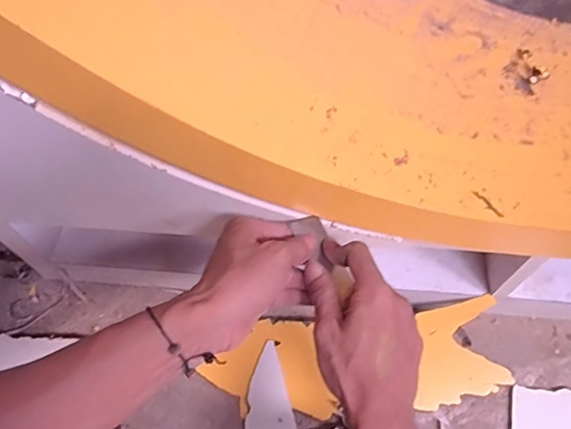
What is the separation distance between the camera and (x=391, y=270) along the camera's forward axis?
0.64m

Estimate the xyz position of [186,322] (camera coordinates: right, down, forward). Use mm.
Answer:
(-66, 72, 322)

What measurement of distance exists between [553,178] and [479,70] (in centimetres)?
13.6

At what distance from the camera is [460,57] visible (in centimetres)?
50.3

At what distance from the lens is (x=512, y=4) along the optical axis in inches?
21.66

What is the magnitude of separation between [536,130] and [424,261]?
9.20 inches

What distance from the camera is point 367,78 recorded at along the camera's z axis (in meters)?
0.46

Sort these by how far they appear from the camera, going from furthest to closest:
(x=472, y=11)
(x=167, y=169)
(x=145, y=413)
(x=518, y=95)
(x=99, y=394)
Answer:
(x=145, y=413) → (x=472, y=11) → (x=518, y=95) → (x=167, y=169) → (x=99, y=394)

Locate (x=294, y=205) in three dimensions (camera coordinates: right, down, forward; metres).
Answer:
(0.009, -0.008, 0.450)

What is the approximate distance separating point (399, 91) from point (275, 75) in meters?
0.13

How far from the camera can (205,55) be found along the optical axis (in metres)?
0.38

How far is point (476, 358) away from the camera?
599 millimetres

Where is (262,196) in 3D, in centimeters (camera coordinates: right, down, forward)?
(-2.1, -1.6, 43.7)

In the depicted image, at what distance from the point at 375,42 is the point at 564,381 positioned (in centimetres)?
49.2

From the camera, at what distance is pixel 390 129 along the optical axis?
1.420 ft

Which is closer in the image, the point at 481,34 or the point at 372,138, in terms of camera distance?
the point at 372,138

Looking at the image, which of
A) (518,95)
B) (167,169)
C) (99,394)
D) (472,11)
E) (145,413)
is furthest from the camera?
(145,413)

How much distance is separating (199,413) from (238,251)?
345mm

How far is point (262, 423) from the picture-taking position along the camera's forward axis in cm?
60.1

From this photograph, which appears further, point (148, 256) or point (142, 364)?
point (148, 256)

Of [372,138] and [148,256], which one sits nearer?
[372,138]

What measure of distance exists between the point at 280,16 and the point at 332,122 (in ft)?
0.37

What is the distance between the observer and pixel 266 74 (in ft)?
1.32
